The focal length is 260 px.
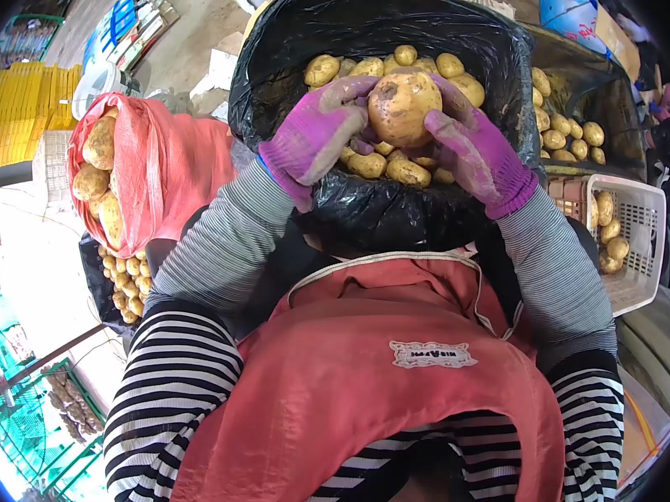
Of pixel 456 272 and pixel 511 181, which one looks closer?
pixel 511 181

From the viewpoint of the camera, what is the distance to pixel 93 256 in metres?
0.769

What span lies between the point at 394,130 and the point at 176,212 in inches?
16.22

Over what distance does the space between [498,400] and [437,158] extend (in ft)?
0.806

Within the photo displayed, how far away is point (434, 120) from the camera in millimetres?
184

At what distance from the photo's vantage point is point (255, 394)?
5.58 inches

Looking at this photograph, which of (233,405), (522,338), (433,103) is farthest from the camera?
(522,338)

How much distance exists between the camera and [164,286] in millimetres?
227

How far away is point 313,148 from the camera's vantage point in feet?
0.637

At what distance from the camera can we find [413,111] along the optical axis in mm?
183

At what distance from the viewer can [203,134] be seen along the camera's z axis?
0.496m

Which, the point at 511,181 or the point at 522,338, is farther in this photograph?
the point at 522,338

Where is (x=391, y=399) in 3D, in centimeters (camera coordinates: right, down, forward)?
(3.3, 8.4, 12.6)

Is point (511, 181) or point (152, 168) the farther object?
point (152, 168)

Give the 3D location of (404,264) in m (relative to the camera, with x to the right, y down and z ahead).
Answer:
(0.101, 0.020, 0.364)

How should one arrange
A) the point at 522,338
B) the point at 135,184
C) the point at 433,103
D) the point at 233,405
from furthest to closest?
the point at 135,184
the point at 522,338
the point at 433,103
the point at 233,405

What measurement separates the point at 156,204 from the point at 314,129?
30.9 centimetres

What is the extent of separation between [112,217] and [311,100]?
389 millimetres

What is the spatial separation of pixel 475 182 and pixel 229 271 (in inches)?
9.86

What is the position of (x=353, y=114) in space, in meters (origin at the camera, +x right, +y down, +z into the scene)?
(0.016, -0.114, 0.192)

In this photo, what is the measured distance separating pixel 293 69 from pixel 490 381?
64.1 centimetres

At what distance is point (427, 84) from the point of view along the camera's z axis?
0.563 feet

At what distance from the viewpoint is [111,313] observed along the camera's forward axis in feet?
2.782
